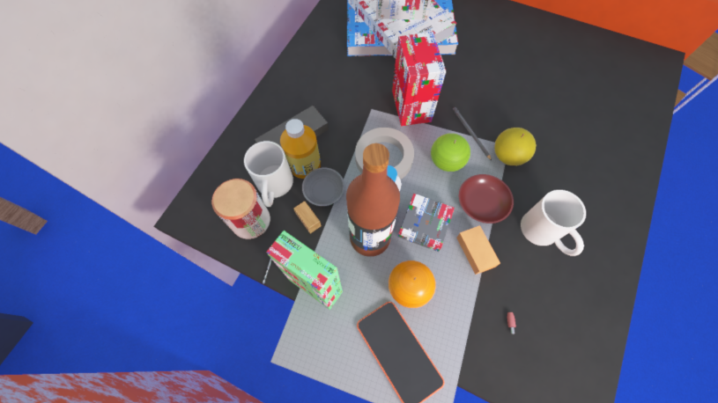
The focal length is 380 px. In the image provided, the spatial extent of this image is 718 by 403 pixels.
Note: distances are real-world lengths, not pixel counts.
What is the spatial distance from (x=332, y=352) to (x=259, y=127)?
47.5 cm

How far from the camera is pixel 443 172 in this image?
2.509 ft

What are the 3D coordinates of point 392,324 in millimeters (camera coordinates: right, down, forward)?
(56, 205, 643)

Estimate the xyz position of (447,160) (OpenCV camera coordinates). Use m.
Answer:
(0.164, -0.076, 0.713)

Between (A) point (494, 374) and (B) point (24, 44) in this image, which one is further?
(A) point (494, 374)

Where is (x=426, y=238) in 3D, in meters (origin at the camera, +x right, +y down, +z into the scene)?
(0.119, 0.066, 0.677)

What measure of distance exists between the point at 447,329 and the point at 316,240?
275 millimetres

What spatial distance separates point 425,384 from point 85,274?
1455mm

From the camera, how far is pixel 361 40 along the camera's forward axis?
0.87 m

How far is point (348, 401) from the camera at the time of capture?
1298mm

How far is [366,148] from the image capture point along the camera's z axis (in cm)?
43.9

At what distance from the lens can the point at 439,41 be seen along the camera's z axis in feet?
2.83

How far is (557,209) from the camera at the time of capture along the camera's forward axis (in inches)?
27.49

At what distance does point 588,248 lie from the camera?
70.3 centimetres

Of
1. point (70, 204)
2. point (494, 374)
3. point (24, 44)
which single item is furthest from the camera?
point (70, 204)

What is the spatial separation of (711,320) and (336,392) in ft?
4.43

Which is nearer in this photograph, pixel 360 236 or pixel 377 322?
pixel 360 236

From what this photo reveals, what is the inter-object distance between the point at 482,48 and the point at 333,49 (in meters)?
0.34

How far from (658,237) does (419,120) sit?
1.30 m

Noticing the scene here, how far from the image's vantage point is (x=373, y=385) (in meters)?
0.61

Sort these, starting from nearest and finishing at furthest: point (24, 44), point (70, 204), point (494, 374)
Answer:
point (24, 44) < point (494, 374) < point (70, 204)

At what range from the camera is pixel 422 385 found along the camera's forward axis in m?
0.61
